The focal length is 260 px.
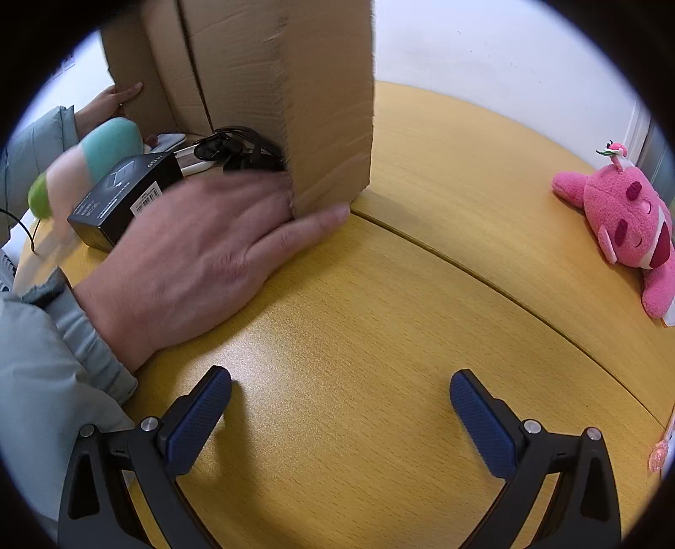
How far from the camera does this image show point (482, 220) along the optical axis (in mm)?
191

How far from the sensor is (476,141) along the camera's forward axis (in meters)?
0.322

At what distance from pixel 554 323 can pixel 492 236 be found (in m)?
0.086

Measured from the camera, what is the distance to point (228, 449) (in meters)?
0.094

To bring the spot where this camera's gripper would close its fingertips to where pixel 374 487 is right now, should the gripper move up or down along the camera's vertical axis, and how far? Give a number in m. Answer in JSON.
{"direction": "down", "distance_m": 0.046}

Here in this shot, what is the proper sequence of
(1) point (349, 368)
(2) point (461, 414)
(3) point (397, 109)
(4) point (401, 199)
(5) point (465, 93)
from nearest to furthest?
(2) point (461, 414), (1) point (349, 368), (4) point (401, 199), (3) point (397, 109), (5) point (465, 93)

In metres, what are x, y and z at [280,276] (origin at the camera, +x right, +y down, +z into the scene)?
(-0.035, -0.010, 0.153)

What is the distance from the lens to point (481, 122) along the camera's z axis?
421mm

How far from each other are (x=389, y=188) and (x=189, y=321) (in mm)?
186

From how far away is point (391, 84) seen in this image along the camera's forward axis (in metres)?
0.669

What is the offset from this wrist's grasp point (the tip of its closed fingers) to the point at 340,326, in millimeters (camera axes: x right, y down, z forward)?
(-1, -19, 5)

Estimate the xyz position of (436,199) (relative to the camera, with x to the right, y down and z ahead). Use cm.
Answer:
(8.4, -8.2, 20.6)

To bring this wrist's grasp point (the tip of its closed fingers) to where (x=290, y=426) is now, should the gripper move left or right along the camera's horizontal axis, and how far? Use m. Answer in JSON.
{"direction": "left", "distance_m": 0.023}

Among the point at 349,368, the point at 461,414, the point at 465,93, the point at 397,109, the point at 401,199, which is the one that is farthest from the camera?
the point at 465,93

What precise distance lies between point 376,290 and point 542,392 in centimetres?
11.8

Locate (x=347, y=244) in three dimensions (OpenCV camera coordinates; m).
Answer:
(0.005, -0.031, 0.169)

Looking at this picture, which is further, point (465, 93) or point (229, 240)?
point (465, 93)

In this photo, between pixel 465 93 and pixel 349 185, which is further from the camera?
pixel 465 93

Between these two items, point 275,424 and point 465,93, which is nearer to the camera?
point 275,424

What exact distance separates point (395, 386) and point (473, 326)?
0.192 ft

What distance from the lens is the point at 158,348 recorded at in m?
0.115

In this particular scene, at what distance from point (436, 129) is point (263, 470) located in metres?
0.456

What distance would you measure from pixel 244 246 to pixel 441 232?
137mm

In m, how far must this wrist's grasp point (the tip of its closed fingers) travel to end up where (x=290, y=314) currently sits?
0.038

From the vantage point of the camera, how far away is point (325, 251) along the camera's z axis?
166 millimetres

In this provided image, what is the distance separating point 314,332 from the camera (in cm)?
13.2

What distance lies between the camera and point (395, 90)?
22.70 inches
